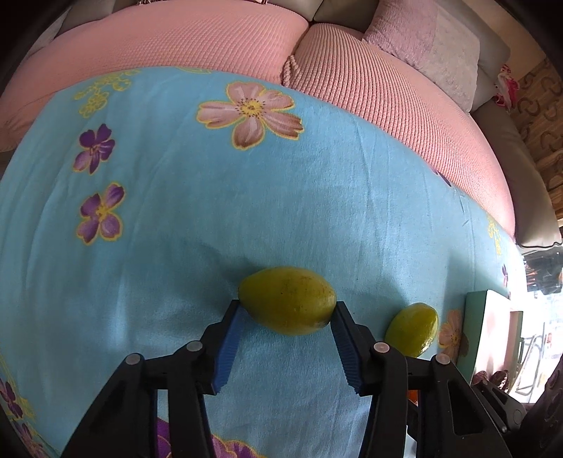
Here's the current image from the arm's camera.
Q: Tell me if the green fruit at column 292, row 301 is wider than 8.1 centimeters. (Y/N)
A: N
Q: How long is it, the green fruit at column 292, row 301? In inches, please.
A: About 2 inches
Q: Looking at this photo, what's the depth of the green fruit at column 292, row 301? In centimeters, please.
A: About 10 centimeters
